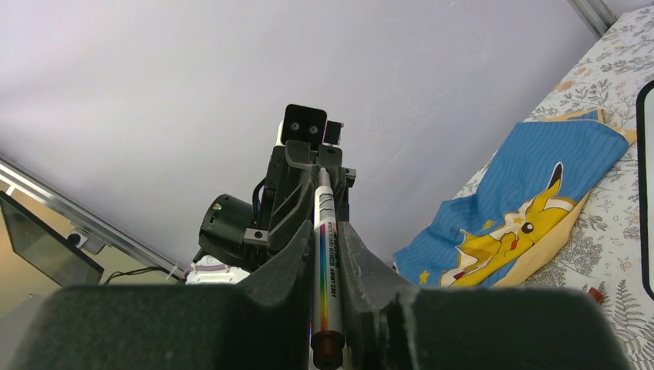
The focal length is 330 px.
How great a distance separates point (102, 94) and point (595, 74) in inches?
37.29

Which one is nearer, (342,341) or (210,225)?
(342,341)

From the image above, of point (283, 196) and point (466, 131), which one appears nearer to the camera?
point (283, 196)

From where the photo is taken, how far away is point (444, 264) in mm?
596

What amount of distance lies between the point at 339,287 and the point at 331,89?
63.7 cm

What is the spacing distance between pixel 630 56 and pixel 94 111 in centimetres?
100.3

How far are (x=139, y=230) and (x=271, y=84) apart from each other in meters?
0.434

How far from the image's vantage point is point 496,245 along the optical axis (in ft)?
1.766

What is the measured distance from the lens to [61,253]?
0.594 m

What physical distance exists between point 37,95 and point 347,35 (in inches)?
24.18

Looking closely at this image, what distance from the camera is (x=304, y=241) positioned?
115 millimetres

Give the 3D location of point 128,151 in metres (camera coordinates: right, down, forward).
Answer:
(-0.417, -0.077, 0.684)

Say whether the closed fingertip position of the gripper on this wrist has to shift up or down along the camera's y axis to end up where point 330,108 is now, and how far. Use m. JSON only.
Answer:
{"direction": "up", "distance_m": 0.189}

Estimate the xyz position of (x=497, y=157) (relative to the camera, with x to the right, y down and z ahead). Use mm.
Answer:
(334, -62, 661)

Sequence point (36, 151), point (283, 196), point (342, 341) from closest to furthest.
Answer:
1. point (342, 341)
2. point (283, 196)
3. point (36, 151)

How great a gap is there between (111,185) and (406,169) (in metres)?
0.642

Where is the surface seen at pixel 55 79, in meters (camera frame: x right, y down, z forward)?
(-0.526, -0.209, 0.632)

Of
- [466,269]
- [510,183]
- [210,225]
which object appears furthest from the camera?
[510,183]

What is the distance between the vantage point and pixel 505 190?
0.598m

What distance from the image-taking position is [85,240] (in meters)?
0.704

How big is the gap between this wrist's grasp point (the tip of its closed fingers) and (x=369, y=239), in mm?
668

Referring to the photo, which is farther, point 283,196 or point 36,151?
point 36,151

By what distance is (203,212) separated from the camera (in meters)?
0.740

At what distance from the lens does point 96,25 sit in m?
0.613

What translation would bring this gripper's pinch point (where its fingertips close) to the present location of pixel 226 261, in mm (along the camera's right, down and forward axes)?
(-106, 57, 195)

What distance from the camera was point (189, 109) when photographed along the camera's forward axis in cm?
67.5

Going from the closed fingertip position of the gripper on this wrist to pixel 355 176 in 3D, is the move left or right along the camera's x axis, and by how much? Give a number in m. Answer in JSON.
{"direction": "right", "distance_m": 0.024}
